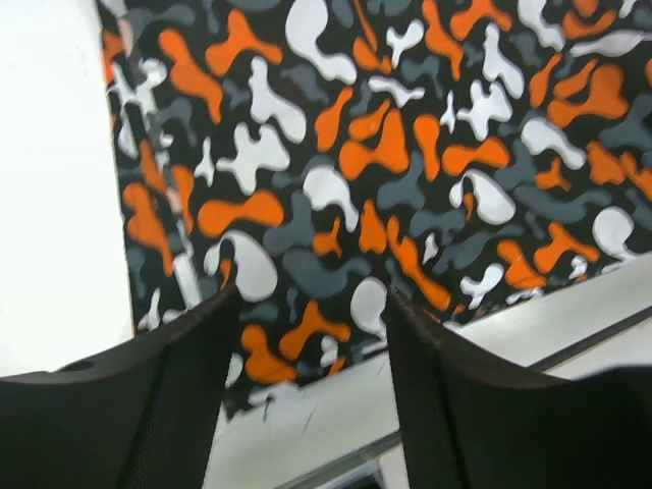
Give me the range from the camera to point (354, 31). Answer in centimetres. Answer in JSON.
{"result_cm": 29.1}
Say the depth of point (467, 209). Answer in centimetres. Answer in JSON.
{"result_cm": 32.5}
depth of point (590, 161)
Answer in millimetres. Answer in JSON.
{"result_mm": 348}
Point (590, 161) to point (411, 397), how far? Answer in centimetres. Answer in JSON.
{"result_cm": 34.4}
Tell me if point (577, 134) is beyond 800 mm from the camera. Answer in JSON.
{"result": false}
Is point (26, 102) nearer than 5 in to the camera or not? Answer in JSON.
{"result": false}
